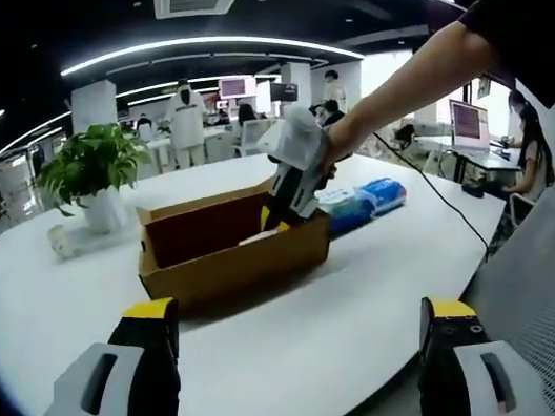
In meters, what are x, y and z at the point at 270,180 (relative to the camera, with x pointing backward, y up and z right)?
(-0.522, 0.066, -0.016)

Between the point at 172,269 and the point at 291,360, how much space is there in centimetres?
17.8

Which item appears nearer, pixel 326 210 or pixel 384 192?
pixel 326 210

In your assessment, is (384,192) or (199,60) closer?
(384,192)

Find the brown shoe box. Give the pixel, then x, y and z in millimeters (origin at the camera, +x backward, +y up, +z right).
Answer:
[232,262], at (-286, -72, -60)

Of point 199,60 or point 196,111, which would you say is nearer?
point 196,111

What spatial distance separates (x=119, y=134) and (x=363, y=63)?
6.451 metres

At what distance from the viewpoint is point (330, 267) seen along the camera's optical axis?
0.360 m

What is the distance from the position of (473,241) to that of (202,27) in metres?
4.723

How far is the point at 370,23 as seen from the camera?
3043 millimetres

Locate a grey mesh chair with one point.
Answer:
[550, 288]

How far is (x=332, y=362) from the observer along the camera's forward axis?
0.202 metres

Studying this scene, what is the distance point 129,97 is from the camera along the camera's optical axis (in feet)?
16.187

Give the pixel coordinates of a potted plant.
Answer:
(93, 167)

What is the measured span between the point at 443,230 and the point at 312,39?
5672 mm

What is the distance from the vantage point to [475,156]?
66.8 cm

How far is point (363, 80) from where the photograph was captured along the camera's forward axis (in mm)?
5077

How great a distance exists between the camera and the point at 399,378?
161 millimetres

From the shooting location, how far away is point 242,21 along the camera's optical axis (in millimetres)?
3063

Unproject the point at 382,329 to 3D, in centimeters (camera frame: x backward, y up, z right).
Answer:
(-23.1, -15.7, 13.1)
